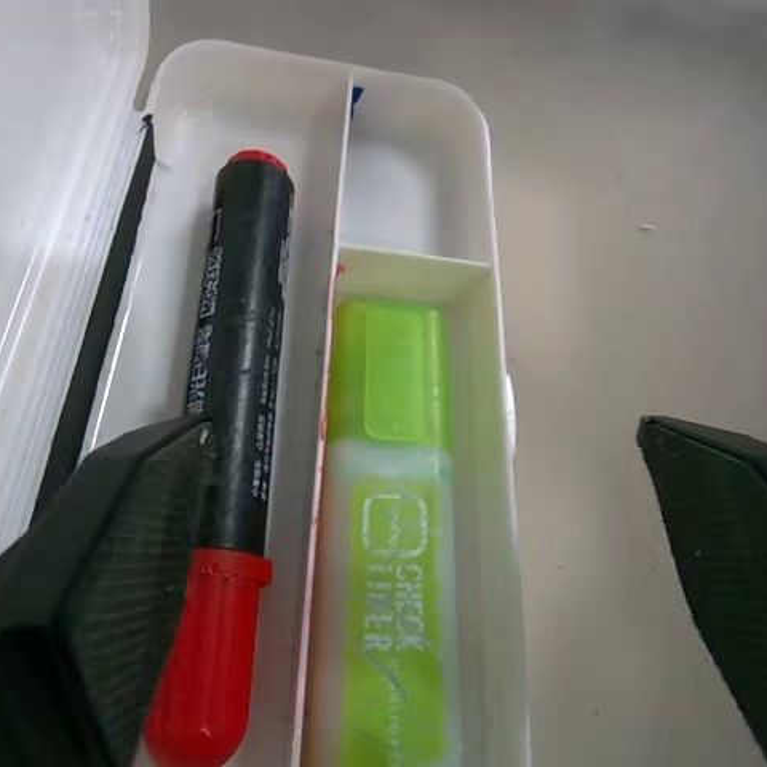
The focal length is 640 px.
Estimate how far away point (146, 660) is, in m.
0.073
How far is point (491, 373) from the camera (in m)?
0.151
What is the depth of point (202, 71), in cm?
16.9
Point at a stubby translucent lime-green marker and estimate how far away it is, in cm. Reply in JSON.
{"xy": [382, 646], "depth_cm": 12.3}
